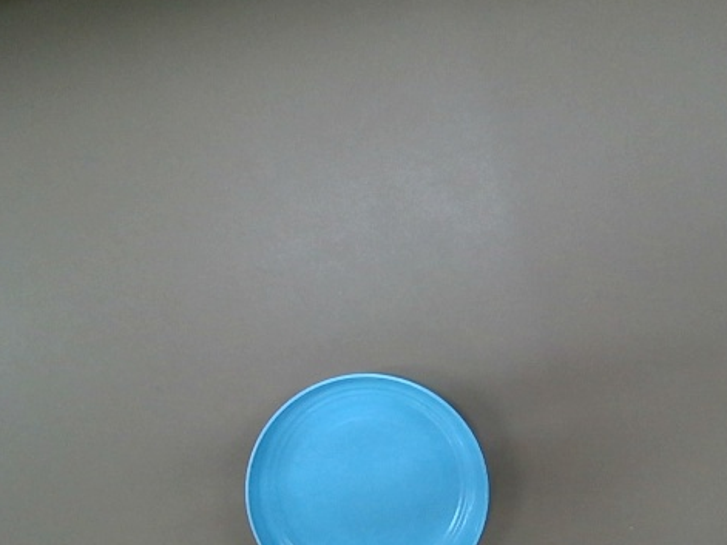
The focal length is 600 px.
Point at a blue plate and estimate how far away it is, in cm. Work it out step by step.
Position in the image: (368, 490)
Opposite edges: (246, 491), (488, 491)
Span in the image = 488 - 246 = 242 px
True span ≈ 19.9 cm
Depth = focal length × true span / span in the image = 600 × 19.9 / 242 = 49.3 cm
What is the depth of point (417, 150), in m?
0.49
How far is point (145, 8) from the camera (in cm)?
48.0
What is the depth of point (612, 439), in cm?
50.9
